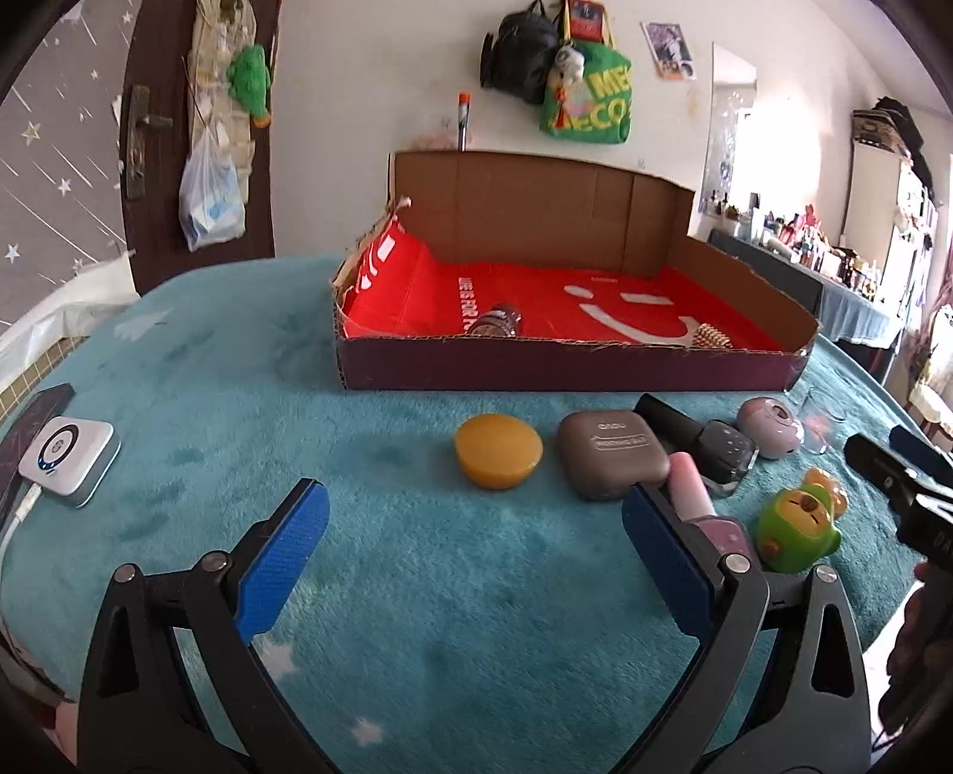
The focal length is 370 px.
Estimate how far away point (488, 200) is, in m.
0.38
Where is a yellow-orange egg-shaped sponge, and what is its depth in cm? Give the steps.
Location: (498, 450)
Edges: (455, 451), (542, 451)
Size in pixels = 542 - 455 = 87 px
True size: about 3.7 cm
Depth = focal length * true size / size in pixels = 370 * 3.7 / 87 = 15.7 cm
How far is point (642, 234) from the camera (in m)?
0.41
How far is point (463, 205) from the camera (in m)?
0.38
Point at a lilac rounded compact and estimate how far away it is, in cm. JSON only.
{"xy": [766, 420], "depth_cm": 16.8}
